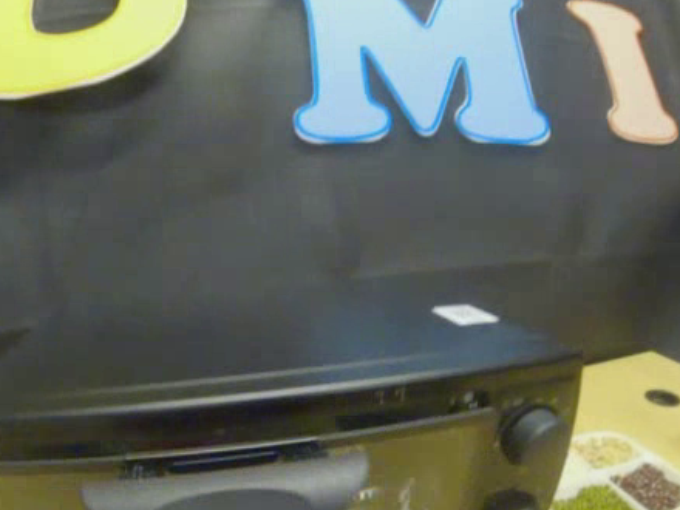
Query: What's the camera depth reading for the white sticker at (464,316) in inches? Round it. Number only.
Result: 13
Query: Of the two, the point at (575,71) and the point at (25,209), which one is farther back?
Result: point at (575,71)
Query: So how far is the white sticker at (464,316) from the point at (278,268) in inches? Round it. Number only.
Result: 11
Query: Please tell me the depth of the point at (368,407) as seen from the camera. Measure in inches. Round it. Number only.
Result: 9
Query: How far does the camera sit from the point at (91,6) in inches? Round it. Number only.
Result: 19
